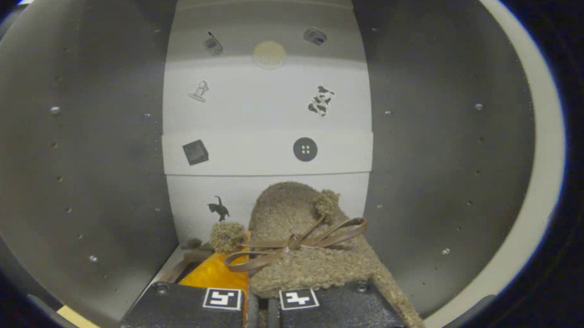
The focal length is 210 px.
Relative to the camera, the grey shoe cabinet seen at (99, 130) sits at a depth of 14.6 cm.
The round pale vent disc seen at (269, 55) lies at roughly 29.9 cm from the camera.
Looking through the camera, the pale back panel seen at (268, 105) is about 31.5 cm away.
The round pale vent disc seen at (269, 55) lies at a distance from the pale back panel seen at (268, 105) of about 10.1 cm.
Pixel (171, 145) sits 30.3 cm from the camera.
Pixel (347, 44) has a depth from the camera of 31.2 cm.
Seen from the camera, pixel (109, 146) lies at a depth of 16.7 cm.
